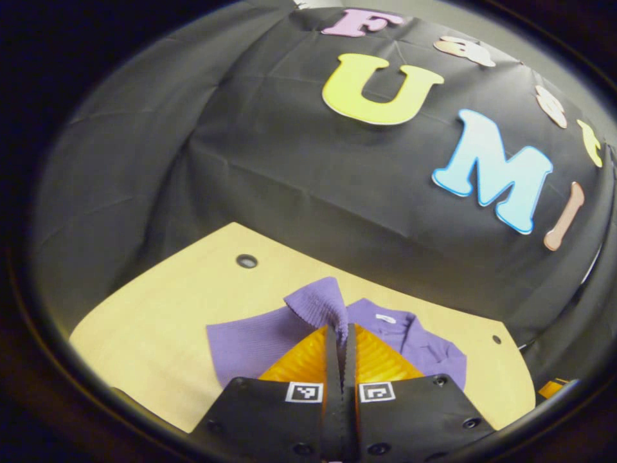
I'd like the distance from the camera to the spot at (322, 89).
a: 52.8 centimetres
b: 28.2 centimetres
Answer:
a: 52.8 centimetres
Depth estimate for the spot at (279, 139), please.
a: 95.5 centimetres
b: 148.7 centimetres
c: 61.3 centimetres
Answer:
c: 61.3 centimetres
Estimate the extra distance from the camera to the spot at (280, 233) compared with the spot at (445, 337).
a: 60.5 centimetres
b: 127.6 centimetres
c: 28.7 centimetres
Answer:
c: 28.7 centimetres
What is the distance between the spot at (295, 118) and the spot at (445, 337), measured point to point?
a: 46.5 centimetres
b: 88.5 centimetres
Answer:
b: 88.5 centimetres
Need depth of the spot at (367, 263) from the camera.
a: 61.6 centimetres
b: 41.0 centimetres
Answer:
a: 61.6 centimetres
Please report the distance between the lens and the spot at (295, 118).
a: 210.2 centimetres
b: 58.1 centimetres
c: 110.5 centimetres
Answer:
b: 58.1 centimetres
